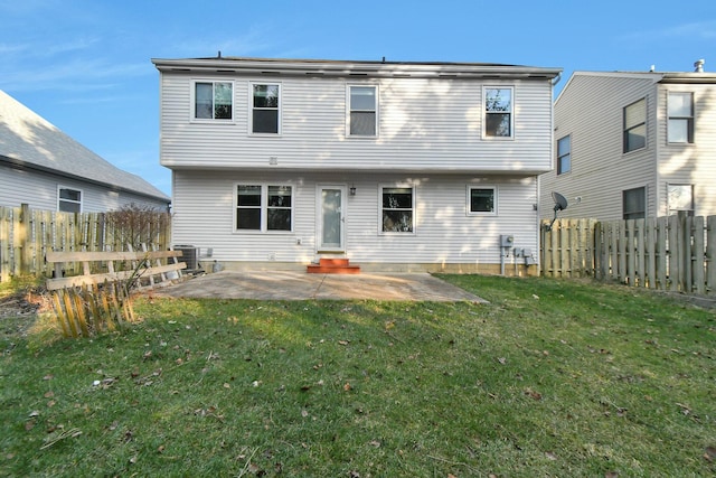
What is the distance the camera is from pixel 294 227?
1020 centimetres

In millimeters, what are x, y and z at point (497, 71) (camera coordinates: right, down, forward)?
(4041, -4869, 9695)

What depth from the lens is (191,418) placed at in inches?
92.8

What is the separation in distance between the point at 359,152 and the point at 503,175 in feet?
14.7

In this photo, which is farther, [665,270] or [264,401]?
[665,270]

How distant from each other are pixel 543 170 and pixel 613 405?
8585 millimetres

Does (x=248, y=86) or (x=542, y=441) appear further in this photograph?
(x=248, y=86)

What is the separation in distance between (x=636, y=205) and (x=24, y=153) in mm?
20963

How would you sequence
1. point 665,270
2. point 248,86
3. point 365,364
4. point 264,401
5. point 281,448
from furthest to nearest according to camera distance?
point 248,86
point 665,270
point 365,364
point 264,401
point 281,448

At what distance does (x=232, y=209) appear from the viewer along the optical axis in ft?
33.3

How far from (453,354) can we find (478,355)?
26cm

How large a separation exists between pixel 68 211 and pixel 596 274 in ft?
60.1

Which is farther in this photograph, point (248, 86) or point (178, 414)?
point (248, 86)

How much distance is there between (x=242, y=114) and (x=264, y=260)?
430 centimetres

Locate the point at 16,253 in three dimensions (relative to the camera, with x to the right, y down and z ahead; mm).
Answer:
(-7722, 329, 7551)

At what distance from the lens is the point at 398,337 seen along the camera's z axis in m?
4.04

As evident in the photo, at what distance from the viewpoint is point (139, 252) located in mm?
6891

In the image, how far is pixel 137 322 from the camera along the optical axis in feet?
13.9

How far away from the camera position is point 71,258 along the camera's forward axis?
484 centimetres

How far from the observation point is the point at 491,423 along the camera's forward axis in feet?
7.92

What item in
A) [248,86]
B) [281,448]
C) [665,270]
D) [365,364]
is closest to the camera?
[281,448]

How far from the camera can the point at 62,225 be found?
8305 mm

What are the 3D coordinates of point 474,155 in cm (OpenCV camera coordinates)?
(343, -246, 981)
